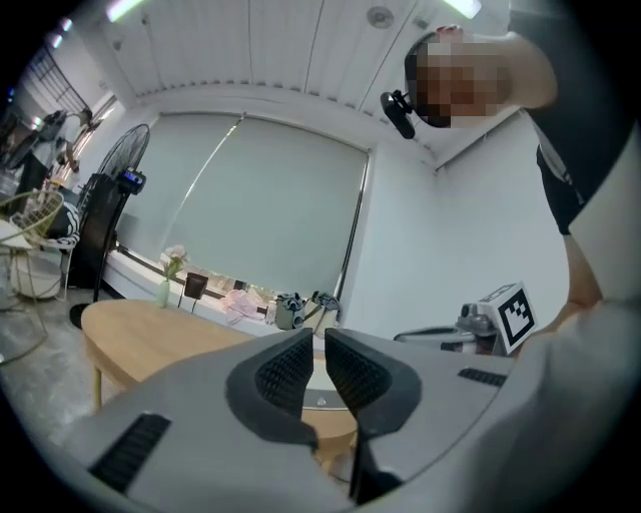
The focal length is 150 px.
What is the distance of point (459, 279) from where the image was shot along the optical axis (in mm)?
1207

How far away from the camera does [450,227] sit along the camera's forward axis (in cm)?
142.0

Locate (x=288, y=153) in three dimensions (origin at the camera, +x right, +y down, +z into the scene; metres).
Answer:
(-0.361, -1.112, 1.413)

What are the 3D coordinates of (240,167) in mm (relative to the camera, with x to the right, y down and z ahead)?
(-819, -900, 1276)

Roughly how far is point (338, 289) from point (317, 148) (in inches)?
61.02

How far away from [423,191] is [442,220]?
0.427 metres

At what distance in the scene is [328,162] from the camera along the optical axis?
59.38 inches

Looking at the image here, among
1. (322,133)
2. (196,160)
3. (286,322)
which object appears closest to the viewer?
(286,322)

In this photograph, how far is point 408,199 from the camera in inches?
57.23

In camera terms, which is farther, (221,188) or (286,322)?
(221,188)

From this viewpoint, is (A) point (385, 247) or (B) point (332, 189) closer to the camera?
(A) point (385, 247)

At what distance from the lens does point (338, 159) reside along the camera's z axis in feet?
5.064

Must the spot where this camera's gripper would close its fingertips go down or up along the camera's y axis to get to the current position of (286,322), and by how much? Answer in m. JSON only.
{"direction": "down", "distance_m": 0.408}

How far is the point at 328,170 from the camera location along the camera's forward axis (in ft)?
4.894

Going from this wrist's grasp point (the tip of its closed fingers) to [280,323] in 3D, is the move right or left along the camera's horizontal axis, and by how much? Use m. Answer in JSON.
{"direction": "left", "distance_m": 0.308}

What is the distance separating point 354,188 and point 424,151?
4.026 ft

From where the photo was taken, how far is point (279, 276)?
125.5 centimetres

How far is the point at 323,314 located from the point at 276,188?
1.196 metres

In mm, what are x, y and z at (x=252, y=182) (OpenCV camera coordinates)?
(-670, -718, 1290)

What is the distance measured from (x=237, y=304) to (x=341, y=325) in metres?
0.821

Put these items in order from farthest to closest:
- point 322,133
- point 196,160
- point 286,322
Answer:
1. point 322,133
2. point 196,160
3. point 286,322

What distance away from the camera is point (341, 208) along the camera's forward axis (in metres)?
1.471

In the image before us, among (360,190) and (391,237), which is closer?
(391,237)

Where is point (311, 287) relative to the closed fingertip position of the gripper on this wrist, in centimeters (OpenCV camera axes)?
(-10.2, 20.8, 120.2)

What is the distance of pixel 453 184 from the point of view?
1431mm

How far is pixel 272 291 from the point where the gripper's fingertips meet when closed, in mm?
1223

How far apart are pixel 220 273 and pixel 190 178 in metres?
1.042
